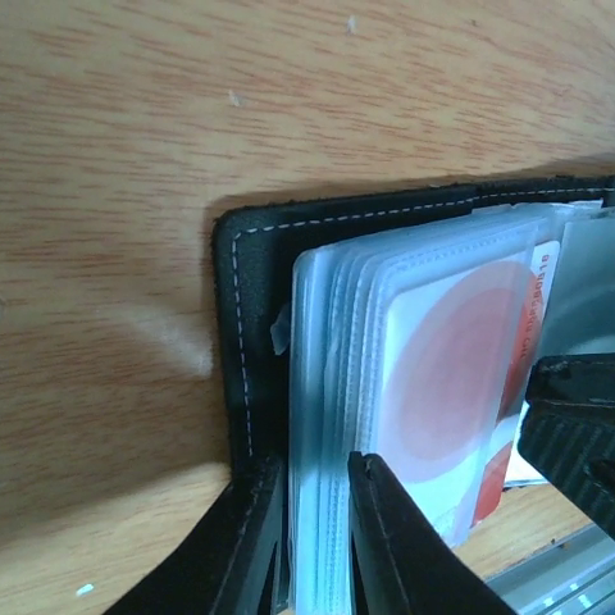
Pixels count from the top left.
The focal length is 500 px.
> Relative to the claw's center line in the wrist camera, how far up or down is the card holder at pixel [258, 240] in millimetres?
45 mm up
> State the lateral offset of the card holder with respect to the gripper tips. I need it in millimetres.
10 mm left
